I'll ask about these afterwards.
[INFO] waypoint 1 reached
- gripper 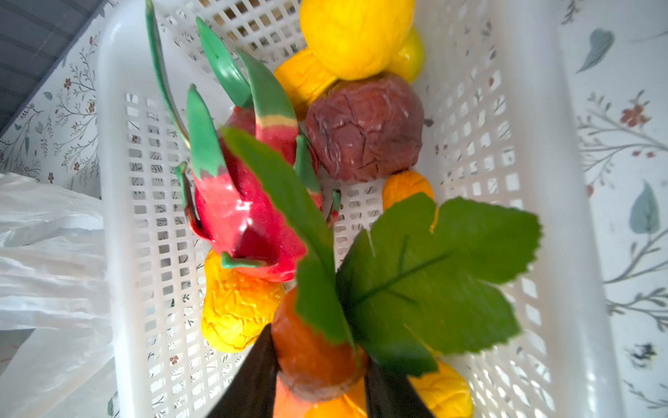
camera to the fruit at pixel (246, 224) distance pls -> 5.6 inches
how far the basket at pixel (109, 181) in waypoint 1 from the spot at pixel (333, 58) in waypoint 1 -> 7.0 inches
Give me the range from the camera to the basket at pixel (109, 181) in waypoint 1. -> 6.8 inches
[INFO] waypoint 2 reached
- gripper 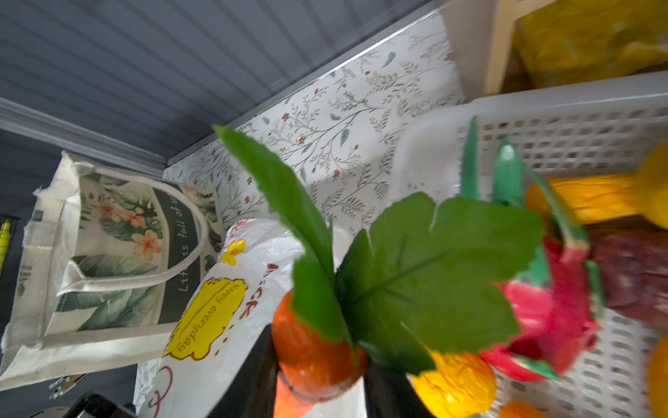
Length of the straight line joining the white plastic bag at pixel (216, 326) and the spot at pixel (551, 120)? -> 13.5 inches
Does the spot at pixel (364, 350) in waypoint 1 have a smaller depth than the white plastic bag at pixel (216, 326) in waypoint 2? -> yep
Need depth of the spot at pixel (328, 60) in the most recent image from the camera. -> 18.7 inches
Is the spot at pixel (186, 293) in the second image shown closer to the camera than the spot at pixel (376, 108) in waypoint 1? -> nope
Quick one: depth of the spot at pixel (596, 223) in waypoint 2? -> 7.6 inches
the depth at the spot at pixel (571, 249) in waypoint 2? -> 6.4 inches
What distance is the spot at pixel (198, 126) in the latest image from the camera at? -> 25.1 inches
